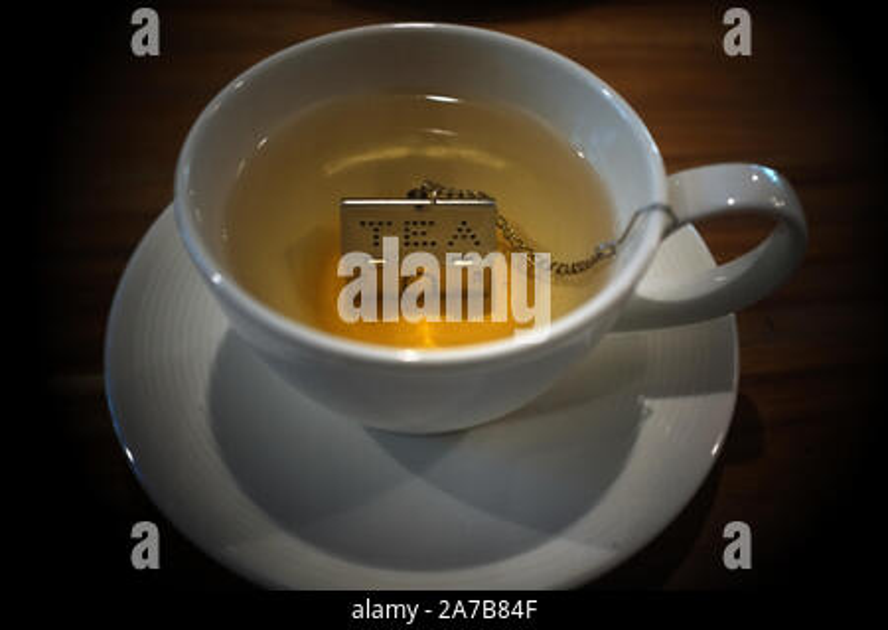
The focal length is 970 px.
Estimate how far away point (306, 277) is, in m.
0.25
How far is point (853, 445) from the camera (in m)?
0.24
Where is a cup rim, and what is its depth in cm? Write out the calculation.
Location: (423, 354)
Edges: (178, 224), (664, 224)
Size in the image = 664 - 178 = 486 px
Physical size ≈ 9.1 cm
Depth = focal length * physical size / size in the image = 970 * 9.1 / 486 = 18.2 cm
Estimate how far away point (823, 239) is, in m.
0.28
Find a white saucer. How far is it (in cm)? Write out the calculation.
Location: (395, 482)
Edges: (117, 429), (709, 465)
Size in the image = sqrt((709 - 117)^2 + (465 - 429)^2) = 593 px
Physical size ≈ 12.9 cm
Depth = focal length * physical size / size in the image = 970 * 12.9 / 593 = 21.1 cm
